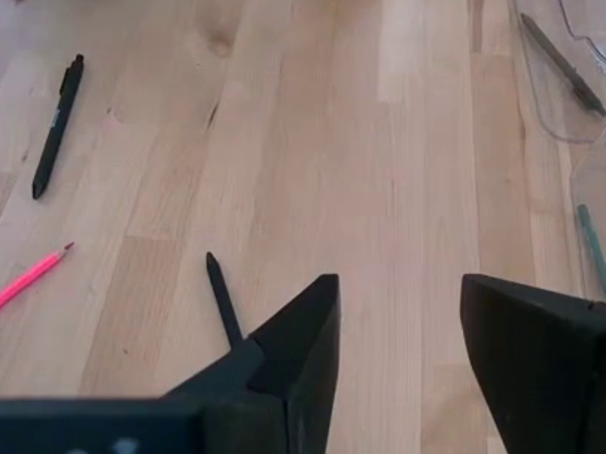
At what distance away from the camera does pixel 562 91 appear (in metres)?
0.465

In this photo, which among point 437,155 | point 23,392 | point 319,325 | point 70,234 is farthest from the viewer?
point 437,155

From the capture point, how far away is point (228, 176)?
1.368 ft

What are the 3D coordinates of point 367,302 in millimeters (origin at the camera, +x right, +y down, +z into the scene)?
(50, 58, 371)

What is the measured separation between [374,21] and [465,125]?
0.154 meters

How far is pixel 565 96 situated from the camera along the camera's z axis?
46.3cm

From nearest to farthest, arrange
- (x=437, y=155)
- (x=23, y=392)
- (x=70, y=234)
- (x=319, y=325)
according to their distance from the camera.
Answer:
(x=319, y=325) → (x=23, y=392) → (x=70, y=234) → (x=437, y=155)

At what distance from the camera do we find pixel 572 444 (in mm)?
62

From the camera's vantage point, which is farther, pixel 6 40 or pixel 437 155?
pixel 6 40

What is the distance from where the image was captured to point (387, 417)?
33.5 cm

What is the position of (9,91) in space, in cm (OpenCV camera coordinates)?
(-25.3, -11.8, 45.2)

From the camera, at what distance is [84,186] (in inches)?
16.19

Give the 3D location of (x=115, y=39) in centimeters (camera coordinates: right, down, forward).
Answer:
(-17.6, -17.8, 48.0)

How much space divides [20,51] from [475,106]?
42.8 cm

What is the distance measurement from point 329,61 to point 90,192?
0.247 m

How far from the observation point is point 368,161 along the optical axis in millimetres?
425

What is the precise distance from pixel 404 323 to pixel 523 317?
29.5 centimetres

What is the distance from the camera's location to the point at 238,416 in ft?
0.142

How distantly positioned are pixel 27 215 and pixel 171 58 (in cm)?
18.8

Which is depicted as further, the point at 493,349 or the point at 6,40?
the point at 6,40

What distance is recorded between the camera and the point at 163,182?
0.413m

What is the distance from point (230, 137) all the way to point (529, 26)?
0.350 meters

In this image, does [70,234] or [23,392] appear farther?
[70,234]
